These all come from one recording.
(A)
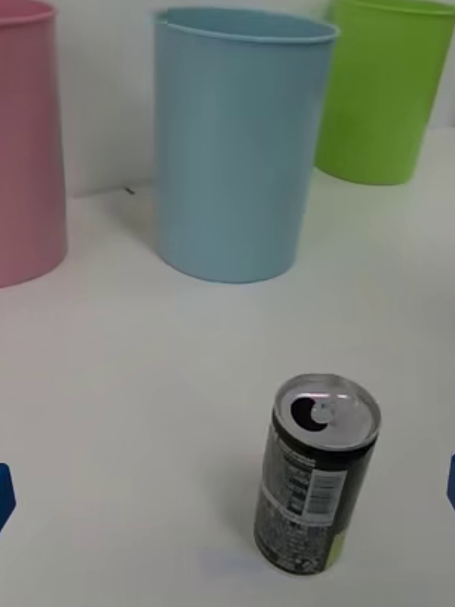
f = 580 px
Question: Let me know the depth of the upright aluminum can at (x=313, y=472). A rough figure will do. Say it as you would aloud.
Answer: Twenty-seven centimetres

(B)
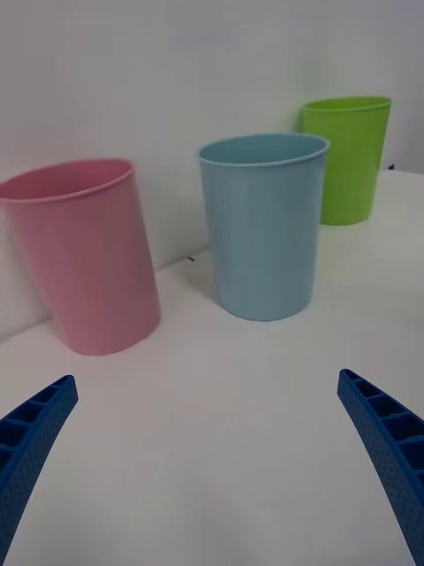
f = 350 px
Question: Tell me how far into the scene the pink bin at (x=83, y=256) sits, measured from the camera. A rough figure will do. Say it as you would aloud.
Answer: Forty centimetres

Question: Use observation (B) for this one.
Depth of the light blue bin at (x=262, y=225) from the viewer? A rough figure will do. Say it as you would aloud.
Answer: Forty-one centimetres

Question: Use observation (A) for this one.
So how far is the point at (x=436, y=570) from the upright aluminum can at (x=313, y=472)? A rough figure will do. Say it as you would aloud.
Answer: Twelve centimetres

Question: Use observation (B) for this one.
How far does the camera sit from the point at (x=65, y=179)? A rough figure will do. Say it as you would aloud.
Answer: Forty-eight centimetres

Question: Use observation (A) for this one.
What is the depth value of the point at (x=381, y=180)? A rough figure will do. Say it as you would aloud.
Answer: Eighty-one centimetres

